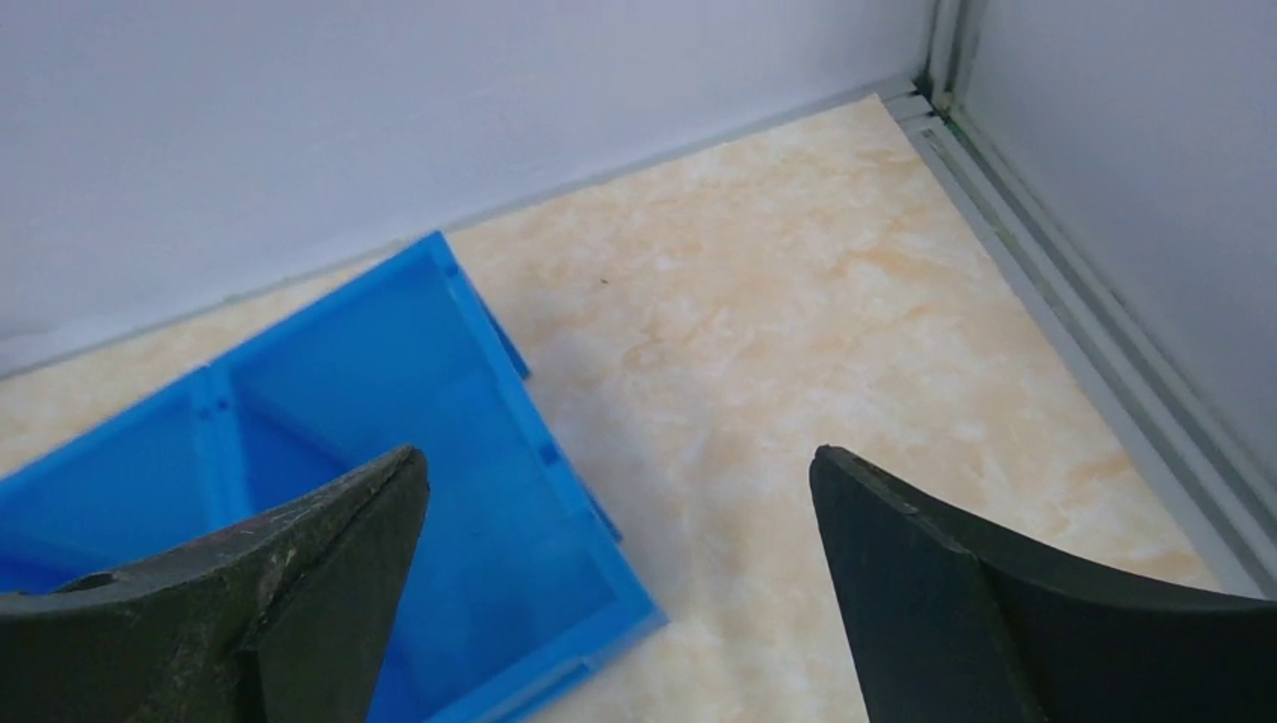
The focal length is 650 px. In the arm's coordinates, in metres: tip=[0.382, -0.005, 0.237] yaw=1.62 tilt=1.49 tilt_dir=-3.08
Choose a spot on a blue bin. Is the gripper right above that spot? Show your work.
Blue bin: at (392, 368)
Where the gripper would land: (730, 659)
Error right in the picture ≈ -0.188 m
Error up in the picture ≈ 0.164 m
Picture right, in the arm's axes = (cos(yaw), sin(yaw)) = (cos(1.62), sin(1.62)) = (-0.049, 0.999)
Picture up, in the arm's axes = (-sin(yaw), cos(yaw)) = (-0.999, -0.049)
Move = error right × picture right + error up × picture up = -0.188 × (-0.049, 0.999) + 0.164 × (-0.999, -0.049) = (-0.155, -0.196) m
Target = tip + move = (0.382, -0.005) + (-0.155, -0.196) = (0.227, -0.201) m
Distance to move = √((-0.155)² + (-0.196)²) = 0.250 m
Lined up (within 0.02 m)? 0.250 ≥ 0.02, so no
